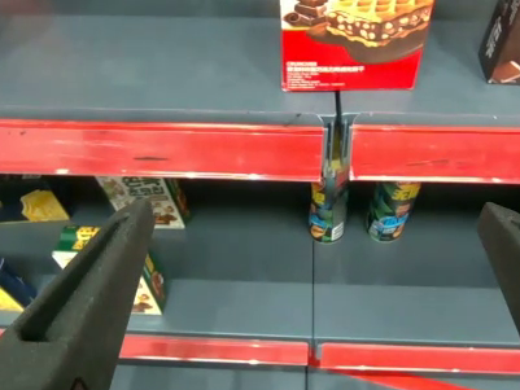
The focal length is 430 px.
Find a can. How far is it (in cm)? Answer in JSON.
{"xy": [396, 195], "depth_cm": 66.4}
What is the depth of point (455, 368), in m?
0.686
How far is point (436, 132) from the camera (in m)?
0.305
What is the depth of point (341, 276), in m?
0.713
